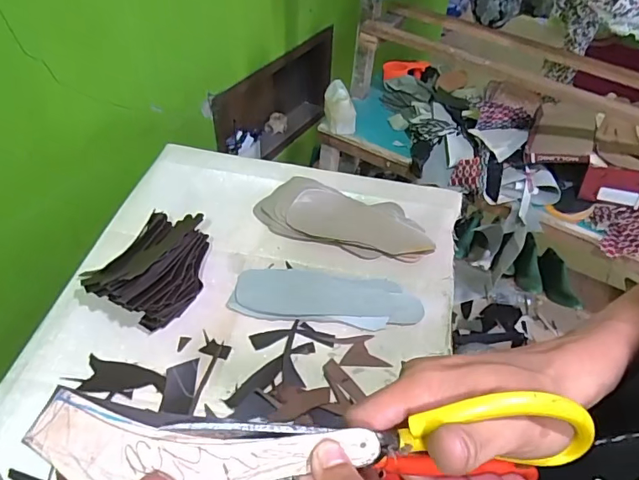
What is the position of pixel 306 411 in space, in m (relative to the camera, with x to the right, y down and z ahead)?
(-0.016, 0.226, 0.634)

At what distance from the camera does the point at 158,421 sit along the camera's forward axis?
0.754 feet

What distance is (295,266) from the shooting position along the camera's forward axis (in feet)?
2.620

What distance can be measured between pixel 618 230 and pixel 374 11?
79.0 cm

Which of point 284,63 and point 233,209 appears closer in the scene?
point 233,209

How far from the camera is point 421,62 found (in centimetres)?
135.8

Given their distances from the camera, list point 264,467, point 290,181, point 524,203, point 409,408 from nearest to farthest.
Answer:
point 264,467 → point 409,408 → point 290,181 → point 524,203

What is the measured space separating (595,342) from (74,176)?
109.3cm

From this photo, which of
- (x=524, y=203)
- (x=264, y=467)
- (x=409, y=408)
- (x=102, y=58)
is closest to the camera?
(x=264, y=467)

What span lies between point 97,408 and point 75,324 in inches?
21.35

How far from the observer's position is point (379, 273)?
2.603ft

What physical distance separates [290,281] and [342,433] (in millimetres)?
546

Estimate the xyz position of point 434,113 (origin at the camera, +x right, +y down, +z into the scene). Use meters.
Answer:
(0.300, -0.328, 1.196)

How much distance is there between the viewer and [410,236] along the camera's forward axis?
83.3 centimetres

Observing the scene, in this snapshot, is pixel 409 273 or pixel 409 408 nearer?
pixel 409 408

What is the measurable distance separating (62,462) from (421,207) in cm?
77.0

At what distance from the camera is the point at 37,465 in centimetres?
58.4

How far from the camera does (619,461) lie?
0.237m

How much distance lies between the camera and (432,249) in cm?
82.0

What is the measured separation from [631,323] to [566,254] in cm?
121.9

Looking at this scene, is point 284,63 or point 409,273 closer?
point 409,273

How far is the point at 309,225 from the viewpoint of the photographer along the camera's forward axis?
0.824 meters

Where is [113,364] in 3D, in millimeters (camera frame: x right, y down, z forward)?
(-281, 170, 671)
